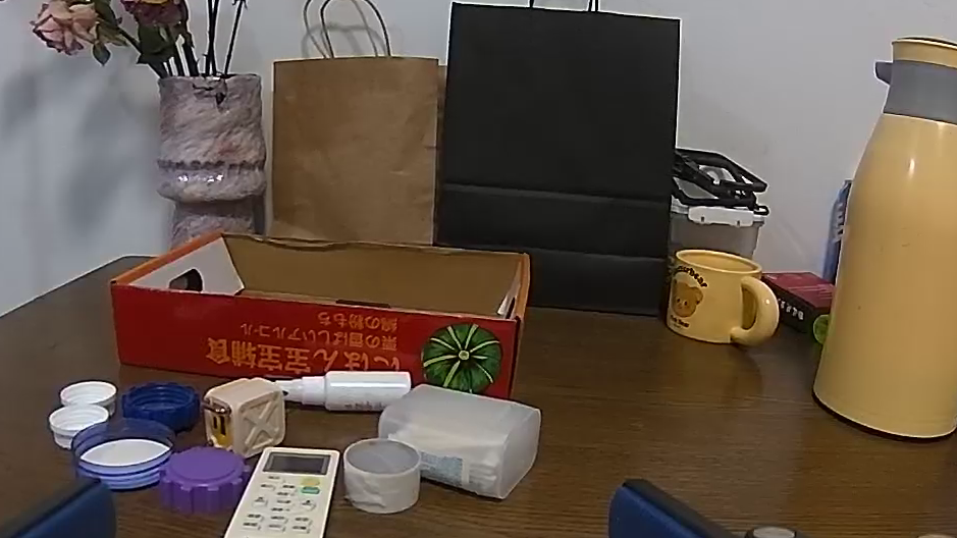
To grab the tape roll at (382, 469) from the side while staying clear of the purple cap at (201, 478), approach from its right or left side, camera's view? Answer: right
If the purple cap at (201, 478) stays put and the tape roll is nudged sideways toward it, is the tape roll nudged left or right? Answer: left
